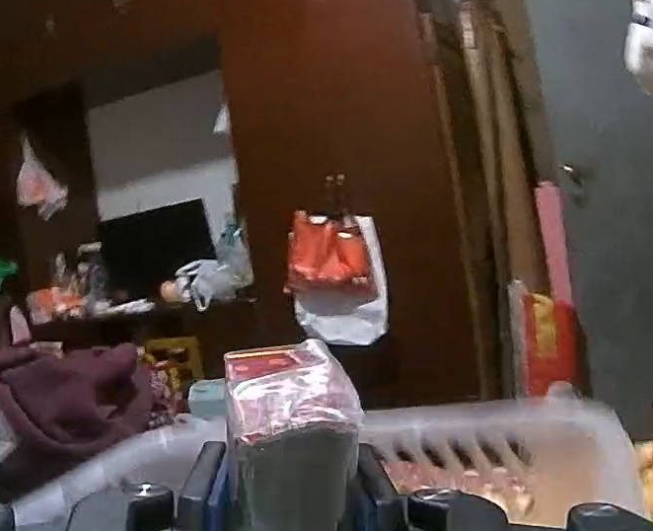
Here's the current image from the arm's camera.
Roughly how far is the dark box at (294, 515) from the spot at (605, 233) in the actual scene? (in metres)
2.568
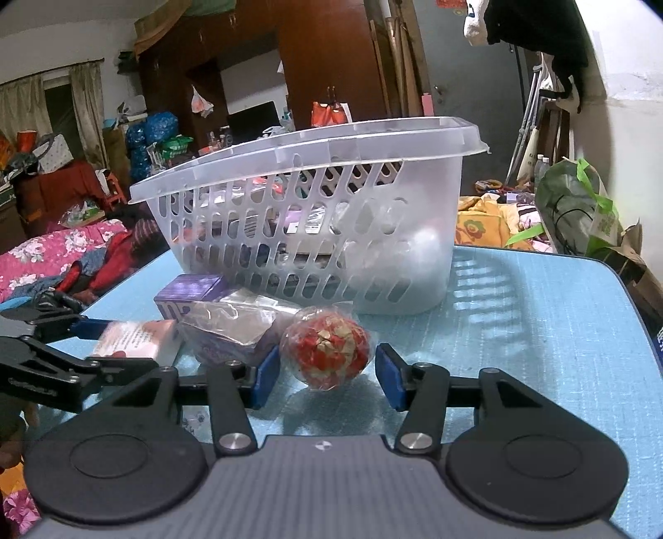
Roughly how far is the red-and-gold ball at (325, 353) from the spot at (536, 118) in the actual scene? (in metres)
1.782
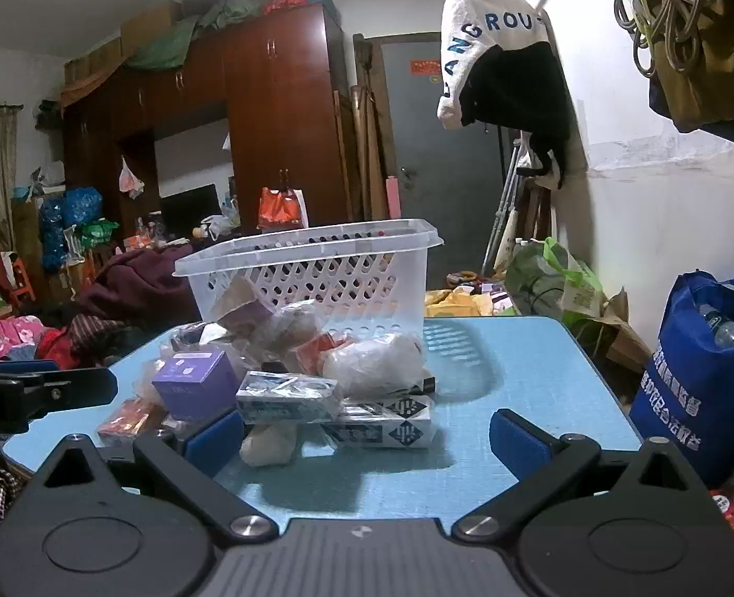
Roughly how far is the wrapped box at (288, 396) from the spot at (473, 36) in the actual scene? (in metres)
1.309
